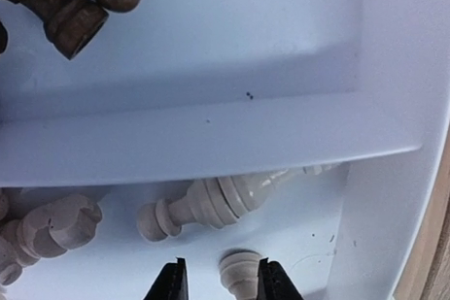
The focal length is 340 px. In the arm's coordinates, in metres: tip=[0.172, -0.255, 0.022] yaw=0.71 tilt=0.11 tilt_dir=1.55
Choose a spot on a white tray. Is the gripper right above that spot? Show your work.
White tray: at (411, 67)
Where the gripper would land: (217, 241)
Error right in the image ~ 0.040 m
Error up in the image ~ 0.065 m
Image right, in the arm's axes = (cos(yaw), sin(yaw)) = (cos(0.71), sin(0.71)) = (0.758, 0.652)
Image up, in the arm's axes = (-sin(yaw), cos(yaw)) = (-0.652, 0.758)
Move = error right * image right + error up * image up = 0.040 * (0.758, 0.652) + 0.065 * (-0.652, 0.758) = (-0.012, 0.075) m
Goal = tip + move = (0.172, -0.255) + (-0.012, 0.075) = (0.160, -0.180) m
Distance to move = sqrt((-0.012)**2 + 0.075**2) = 0.076 m
Lined up (within 0.02 m)? 0.076 >= 0.02, so no
